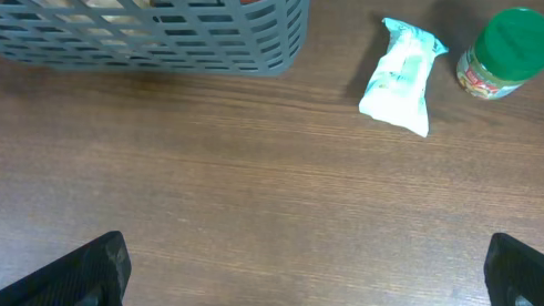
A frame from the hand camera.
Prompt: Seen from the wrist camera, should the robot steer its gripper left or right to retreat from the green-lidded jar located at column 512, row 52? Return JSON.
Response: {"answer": "left"}

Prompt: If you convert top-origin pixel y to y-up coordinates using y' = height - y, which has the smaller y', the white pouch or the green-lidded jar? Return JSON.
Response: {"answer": "the white pouch"}

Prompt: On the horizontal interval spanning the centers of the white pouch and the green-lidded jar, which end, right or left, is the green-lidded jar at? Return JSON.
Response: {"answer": "right"}

